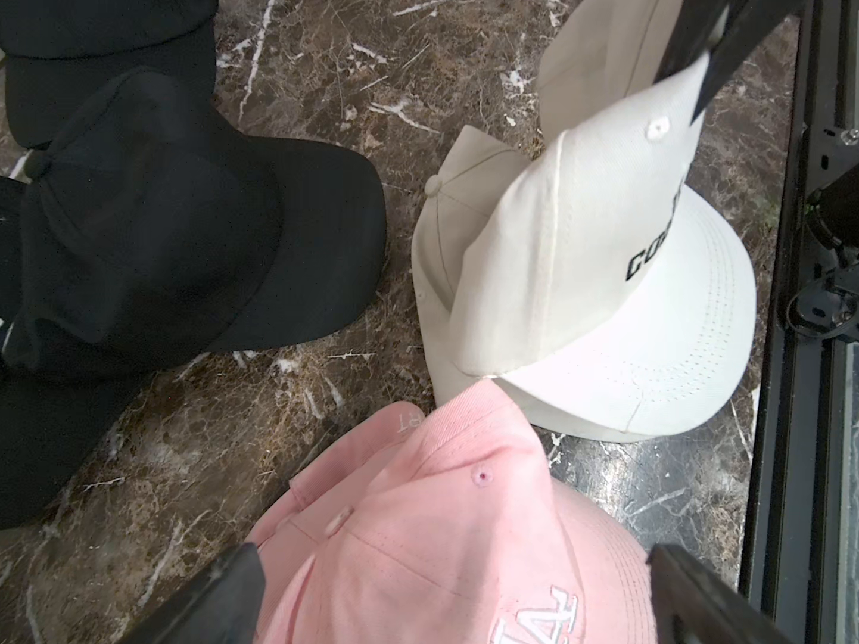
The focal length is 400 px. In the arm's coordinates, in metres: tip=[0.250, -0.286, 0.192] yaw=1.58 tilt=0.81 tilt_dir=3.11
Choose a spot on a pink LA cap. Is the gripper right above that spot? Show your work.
Pink LA cap: pixel (451, 576)
Spot straight below the gripper: (446, 535)
Gap right in the picture ≈ 0.001 m
Gap up in the picture ≈ -0.013 m
Picture right, in the arm's axes = (cos(yaw), sin(yaw)) = (cos(1.58), sin(1.58)) = (-0.009, 1.000)
Picture up, in the arm's axes = (-sin(yaw), cos(yaw)) = (-1.000, -0.009)
Move = gap right * picture right + gap up * picture up = 0.001 * (-0.009, 1.000) + (-0.013) * (-1.000, -0.009) = (0.013, 0.001) m
New position = tip + move = (0.250, -0.286) + (0.013, 0.001) = (0.263, -0.285) m
Length of the move = sqrt(0.013^2 + 0.001^2) = 0.013 m
Lined up (within 0.02 m)? 0.013 < 0.02, so yes
